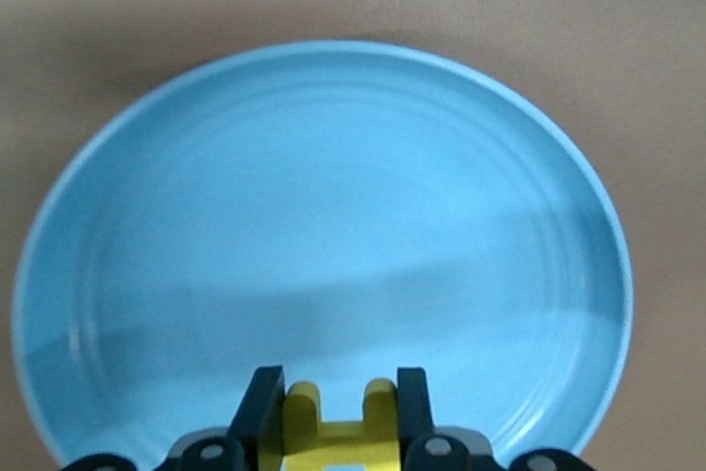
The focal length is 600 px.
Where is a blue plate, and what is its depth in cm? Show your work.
Position in the image: (333, 211)
Edge pixels: (22, 260), (624, 247)
Apparent span = √((624 - 22)² + (260 - 247)²) = 602 px
True span ≈ 18.4 cm
Distance from the camera = focal length × true span / apparent span = 600 × 18.4 / 602 = 18.3 cm
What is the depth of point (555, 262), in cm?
20.9
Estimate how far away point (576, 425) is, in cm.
21.7
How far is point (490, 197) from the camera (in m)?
0.202
